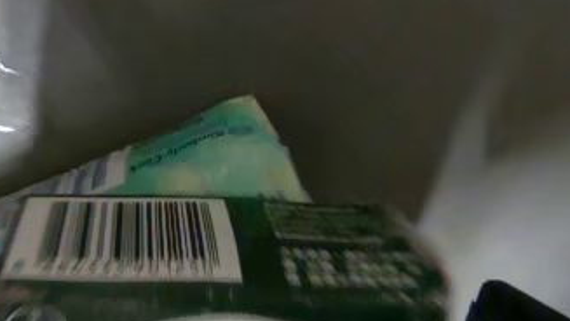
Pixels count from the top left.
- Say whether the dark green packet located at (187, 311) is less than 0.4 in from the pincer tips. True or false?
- False
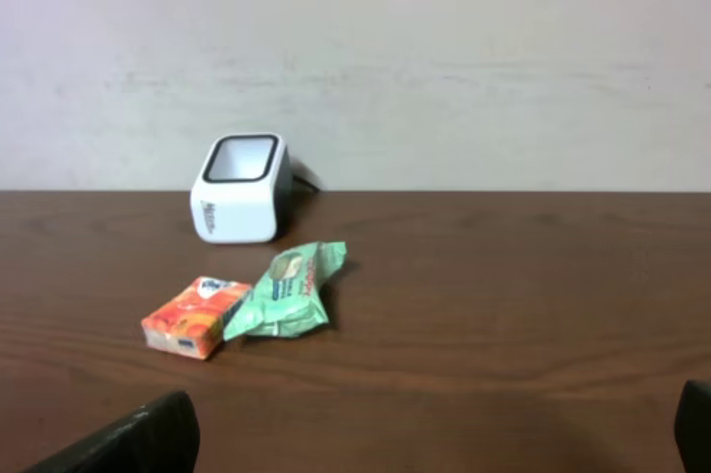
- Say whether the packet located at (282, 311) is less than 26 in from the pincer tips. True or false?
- True
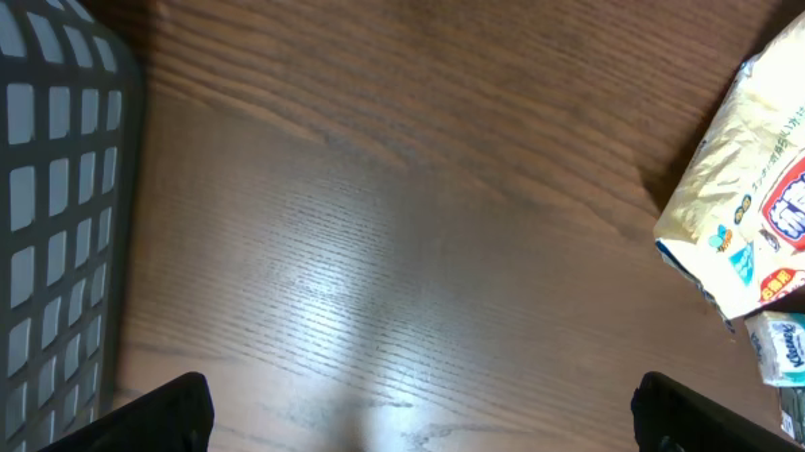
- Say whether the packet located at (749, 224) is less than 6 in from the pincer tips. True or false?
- False
